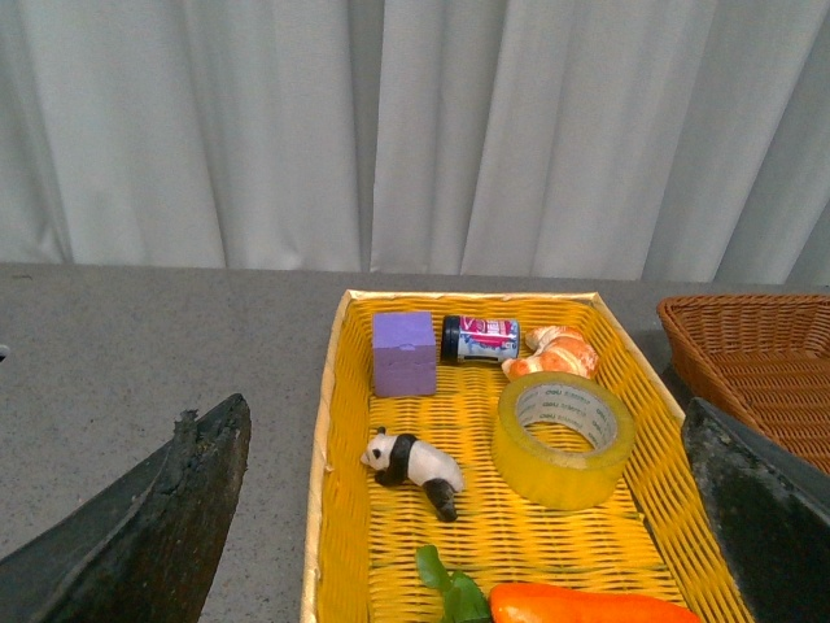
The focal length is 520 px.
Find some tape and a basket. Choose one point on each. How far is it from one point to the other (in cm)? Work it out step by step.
Tape: pixel (558, 479), depth ≈ 38.4 cm
Basket: pixel (646, 541), depth ≈ 38.2 cm
Gap in the image plane ≈ 8.1 cm
Depth gap = 38.4 - 38.2 = 0.2 cm
Total distance = sqrt(gap in the image plane^2 + depth gap^2) = sqrt(8.1^2 + 0.2^2) = 8.1 cm
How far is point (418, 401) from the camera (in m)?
0.497
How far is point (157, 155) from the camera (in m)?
0.616
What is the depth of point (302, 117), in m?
0.596
